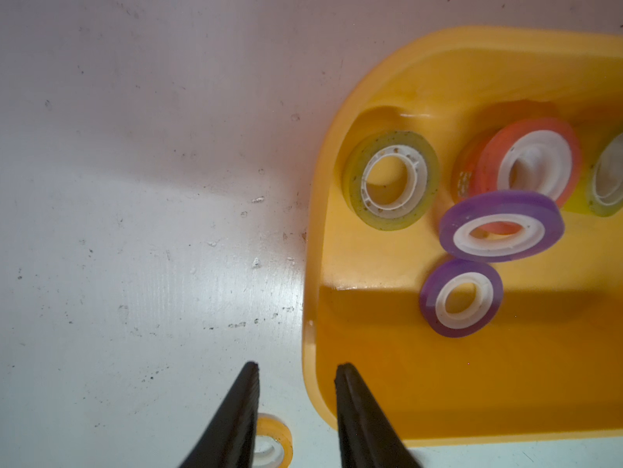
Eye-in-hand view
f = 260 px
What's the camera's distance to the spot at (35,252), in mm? The camera is 143 mm from the spot at (35,252).
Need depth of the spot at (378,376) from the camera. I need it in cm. 15.8 cm or so.
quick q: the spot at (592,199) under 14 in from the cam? Yes.
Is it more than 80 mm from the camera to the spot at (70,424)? Yes.
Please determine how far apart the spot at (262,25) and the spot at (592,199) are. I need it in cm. roughly 20.0 cm
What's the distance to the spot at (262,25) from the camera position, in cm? It's roughly 12.6 cm from the lens.
